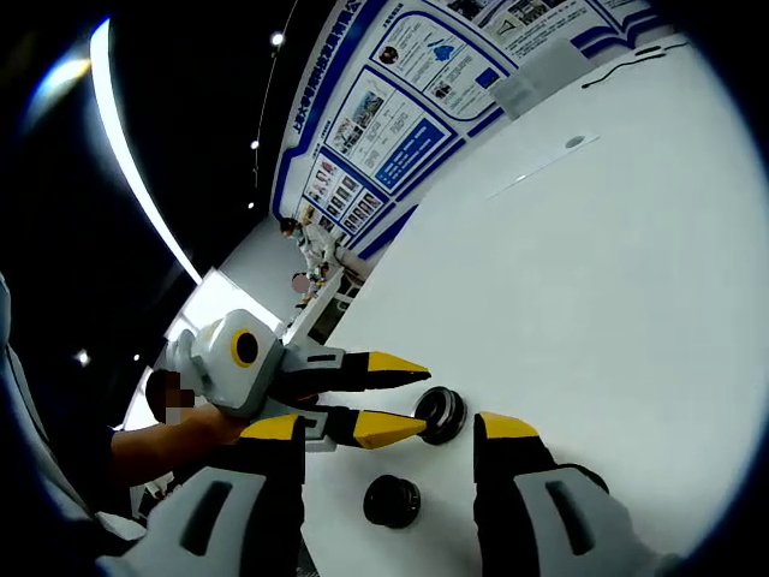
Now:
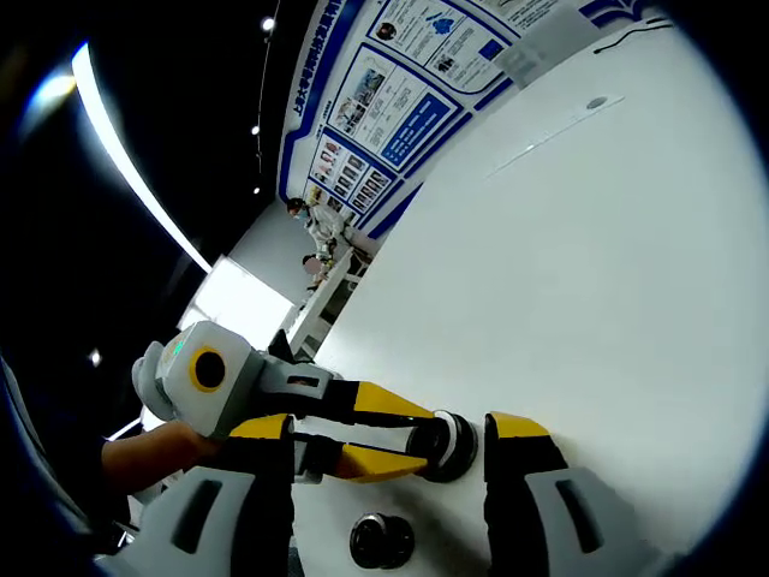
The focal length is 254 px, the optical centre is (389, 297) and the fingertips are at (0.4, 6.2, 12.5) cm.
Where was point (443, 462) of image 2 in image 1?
[442, 422]
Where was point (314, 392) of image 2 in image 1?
[332, 364]
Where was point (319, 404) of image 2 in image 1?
[337, 374]
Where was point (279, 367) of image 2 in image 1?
[297, 352]
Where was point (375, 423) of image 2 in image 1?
[384, 386]
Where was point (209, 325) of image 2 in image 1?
[243, 312]
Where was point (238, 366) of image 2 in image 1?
[267, 348]
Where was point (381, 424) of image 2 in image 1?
[389, 386]
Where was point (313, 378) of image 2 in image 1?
[329, 354]
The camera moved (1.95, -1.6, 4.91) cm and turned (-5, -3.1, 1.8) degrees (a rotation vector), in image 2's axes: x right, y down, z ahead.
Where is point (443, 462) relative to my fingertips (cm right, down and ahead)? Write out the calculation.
Match in image 1: (442, 422)
Lens distortion: too large to triangulate
Estimated depth: about 10.7 cm
Right of the camera: about 2.8 cm
Down from the camera: about 8.3 cm
From the fingertips = (right, down, depth) - fingertips = (2.8, 8.3, 10.7) - (0.4, 6.2, 12.5) = (2.4, 2.1, -1.8) cm
Would closing now pinch that exact spot? no
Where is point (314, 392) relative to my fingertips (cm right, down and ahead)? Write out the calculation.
Match in image 1: (332, 364)
Lens distortion: too large to triangulate
Estimated depth: about 14.6 cm
Right of the camera: about -4.7 cm
Down from the camera: about 5.9 cm
From the fingertips = (right, down, depth) - fingertips = (-4.7, 5.9, 14.6) - (0.4, 6.2, 12.5) = (-5.1, -0.3, 2.1) cm
Would closing now pinch that exact spot? no
